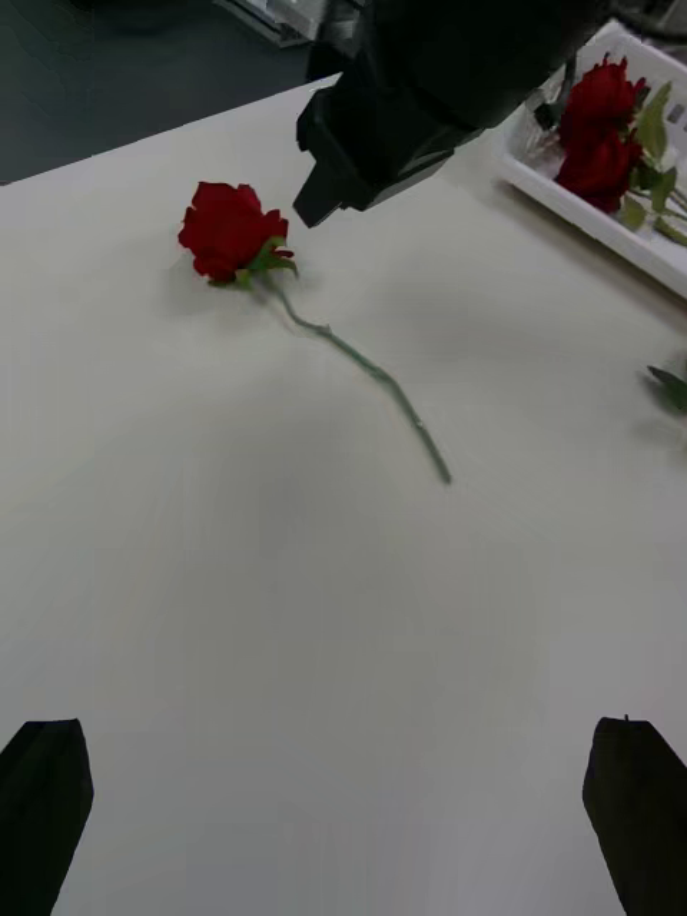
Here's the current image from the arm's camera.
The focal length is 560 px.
1. Check which of the red rose at <607, 96> and the deep-red fabric rose at <222, 231> is farther from the camera.
(A) the deep-red fabric rose (B) the red rose
(B)
2. The deep-red fabric rose at <222, 231> width?
(A) 7.1 centimeters (B) 4.2 centimeters (C) 11.9 centimeters
(A)
3. What's the distance from my viewpoint to the rose stem at <372, 369>?
(A) 15.1 centimeters (B) 26.4 centimeters (C) 46.3 centimeters (D) 8.6 centimeters
(C)
